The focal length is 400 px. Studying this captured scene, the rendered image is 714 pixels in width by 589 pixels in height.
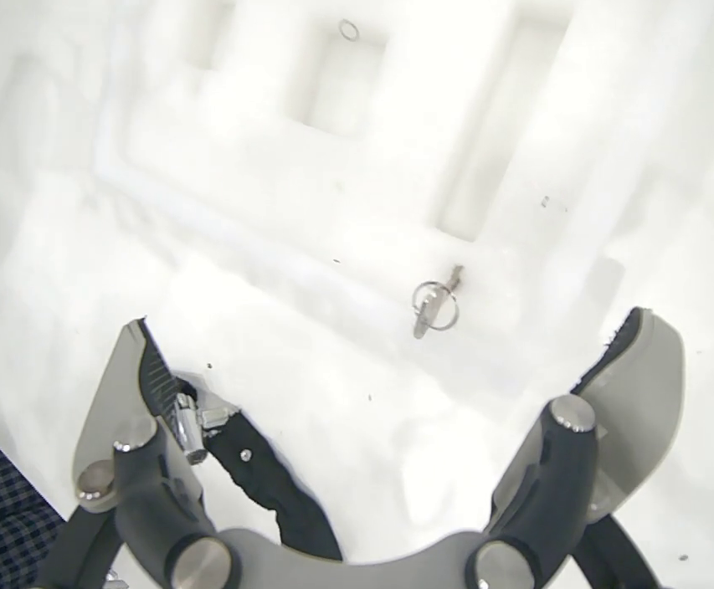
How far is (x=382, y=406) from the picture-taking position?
24.5 centimetres

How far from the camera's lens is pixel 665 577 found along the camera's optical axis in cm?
18.3

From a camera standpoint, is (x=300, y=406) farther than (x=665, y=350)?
Yes

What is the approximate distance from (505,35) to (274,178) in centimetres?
13.3

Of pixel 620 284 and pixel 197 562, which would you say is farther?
pixel 620 284

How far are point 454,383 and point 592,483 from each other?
0.15 m

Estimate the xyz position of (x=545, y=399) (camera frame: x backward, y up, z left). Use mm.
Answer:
(-202, -55, -97)

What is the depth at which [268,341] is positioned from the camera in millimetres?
278

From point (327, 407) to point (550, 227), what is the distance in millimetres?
175

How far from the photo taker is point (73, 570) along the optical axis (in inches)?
2.89

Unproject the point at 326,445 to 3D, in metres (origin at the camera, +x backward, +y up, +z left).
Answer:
(-0.267, -0.101, 0.022)

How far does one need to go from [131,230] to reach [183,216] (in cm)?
10.4

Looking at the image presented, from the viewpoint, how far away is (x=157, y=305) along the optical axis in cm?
32.4

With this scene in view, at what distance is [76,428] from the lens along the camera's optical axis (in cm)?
40.4

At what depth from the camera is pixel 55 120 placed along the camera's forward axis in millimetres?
354

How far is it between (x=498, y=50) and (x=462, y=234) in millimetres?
79

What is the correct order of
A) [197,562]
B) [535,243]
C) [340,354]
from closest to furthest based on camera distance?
[197,562], [535,243], [340,354]

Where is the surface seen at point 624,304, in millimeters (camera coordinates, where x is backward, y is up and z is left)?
(-180, -5, -124)

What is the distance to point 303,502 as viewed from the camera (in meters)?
0.27

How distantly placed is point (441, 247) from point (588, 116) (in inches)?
3.12

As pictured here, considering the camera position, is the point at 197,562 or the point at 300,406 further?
the point at 300,406

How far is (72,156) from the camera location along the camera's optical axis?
0.35 m

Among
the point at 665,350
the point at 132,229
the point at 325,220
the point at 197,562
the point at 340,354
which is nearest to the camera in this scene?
the point at 197,562
